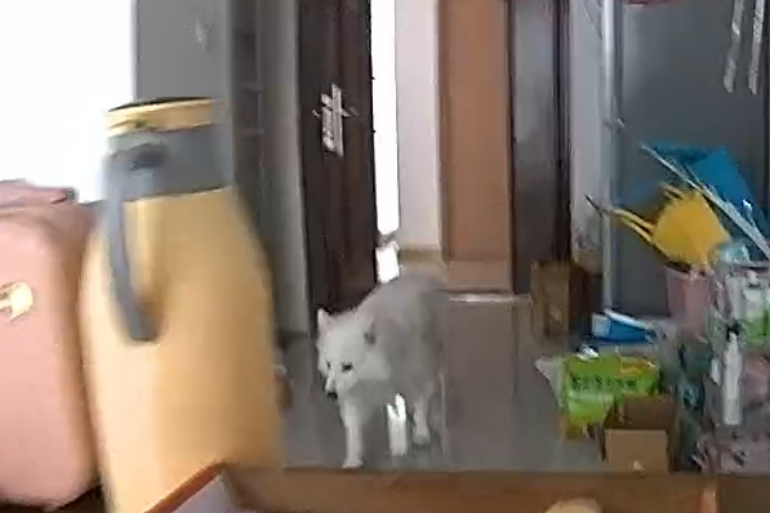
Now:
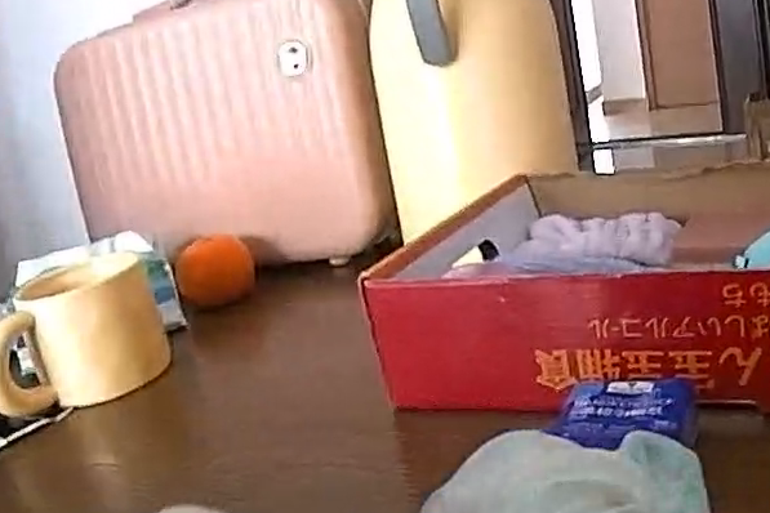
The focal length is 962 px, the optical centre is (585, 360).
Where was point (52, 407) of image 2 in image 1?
out of view
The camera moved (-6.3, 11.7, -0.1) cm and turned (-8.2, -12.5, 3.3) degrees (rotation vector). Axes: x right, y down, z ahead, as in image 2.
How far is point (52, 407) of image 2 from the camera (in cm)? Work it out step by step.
In image 1: out of view, so can't triangulate
Estimated depth ≈ 56.5 cm
